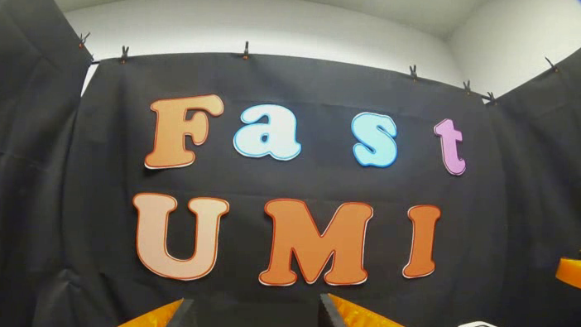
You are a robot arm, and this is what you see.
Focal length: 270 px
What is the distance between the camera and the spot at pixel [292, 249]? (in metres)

Roughly 0.768 metres from the viewpoint.

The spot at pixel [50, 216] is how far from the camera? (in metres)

It's roughly 0.563 metres from the lens.

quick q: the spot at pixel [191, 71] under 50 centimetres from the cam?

no

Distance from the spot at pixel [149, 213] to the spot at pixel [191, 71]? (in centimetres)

I'd say 69.9 centimetres.

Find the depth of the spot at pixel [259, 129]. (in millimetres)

Somewhere near 925 millimetres.

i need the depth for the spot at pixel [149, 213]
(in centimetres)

Estimated at 72.8 centimetres.

